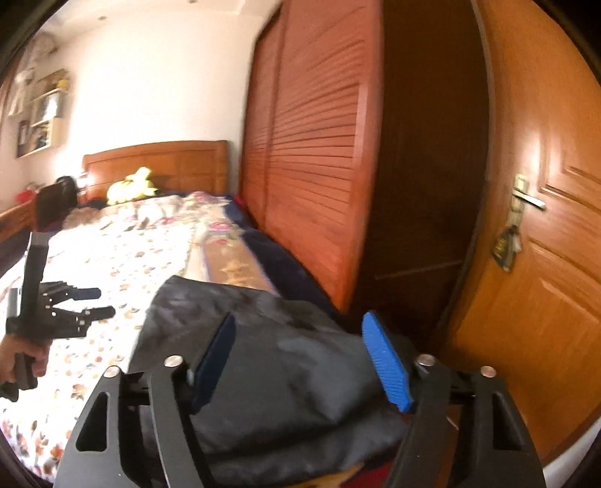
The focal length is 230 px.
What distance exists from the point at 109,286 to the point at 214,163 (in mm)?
1571

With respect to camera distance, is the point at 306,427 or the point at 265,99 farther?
the point at 265,99

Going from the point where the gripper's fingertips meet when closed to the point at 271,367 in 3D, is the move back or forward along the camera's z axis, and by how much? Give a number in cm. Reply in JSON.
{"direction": "forward", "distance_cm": 7.1}

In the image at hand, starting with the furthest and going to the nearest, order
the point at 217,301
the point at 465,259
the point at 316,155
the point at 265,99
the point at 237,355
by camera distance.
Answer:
the point at 265,99
the point at 465,259
the point at 316,155
the point at 217,301
the point at 237,355

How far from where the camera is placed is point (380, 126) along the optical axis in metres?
0.343

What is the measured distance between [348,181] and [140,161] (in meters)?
1.931

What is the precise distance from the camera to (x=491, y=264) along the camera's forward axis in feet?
1.885

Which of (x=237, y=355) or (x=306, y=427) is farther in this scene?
(x=237, y=355)

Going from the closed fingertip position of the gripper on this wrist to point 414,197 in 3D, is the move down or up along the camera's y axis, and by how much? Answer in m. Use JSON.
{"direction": "up", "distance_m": 0.159}

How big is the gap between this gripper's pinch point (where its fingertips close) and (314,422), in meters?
0.097

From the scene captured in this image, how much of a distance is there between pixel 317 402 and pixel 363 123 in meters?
0.430

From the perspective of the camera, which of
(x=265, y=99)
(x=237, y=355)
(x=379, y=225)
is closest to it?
(x=237, y=355)

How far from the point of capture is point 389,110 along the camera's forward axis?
1.098ft

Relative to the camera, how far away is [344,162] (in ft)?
1.516

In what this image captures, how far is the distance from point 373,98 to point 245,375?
1.495ft

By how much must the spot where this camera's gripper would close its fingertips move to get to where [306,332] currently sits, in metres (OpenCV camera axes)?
(0.005, 0.053, 0.128)

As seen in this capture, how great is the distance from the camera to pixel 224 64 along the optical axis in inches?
59.52

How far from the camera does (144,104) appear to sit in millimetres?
1373

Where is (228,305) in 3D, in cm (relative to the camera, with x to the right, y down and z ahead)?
(-10.5, 7.2, 31.8)

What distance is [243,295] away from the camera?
1.133 feet

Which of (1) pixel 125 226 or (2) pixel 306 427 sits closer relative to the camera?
(2) pixel 306 427

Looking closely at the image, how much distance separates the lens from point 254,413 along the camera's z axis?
149 millimetres

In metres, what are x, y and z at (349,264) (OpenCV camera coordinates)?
(0.097, 0.019, 0.460)

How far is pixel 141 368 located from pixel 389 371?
10.40 inches

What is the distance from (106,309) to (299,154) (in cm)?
64.5

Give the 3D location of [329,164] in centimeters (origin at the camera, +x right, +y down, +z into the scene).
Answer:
(6.9, -21.5, 51.5)

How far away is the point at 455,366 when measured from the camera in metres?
0.707
